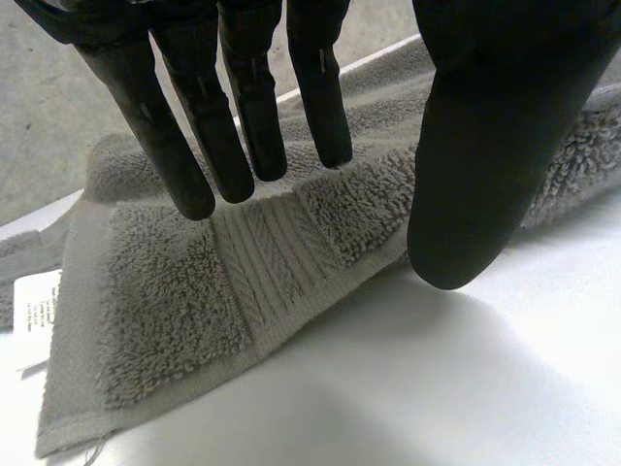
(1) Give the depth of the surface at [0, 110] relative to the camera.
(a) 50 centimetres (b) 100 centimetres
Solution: a
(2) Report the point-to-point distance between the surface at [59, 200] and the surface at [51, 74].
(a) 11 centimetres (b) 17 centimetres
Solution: b
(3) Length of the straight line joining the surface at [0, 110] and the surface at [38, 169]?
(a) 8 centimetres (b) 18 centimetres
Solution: a
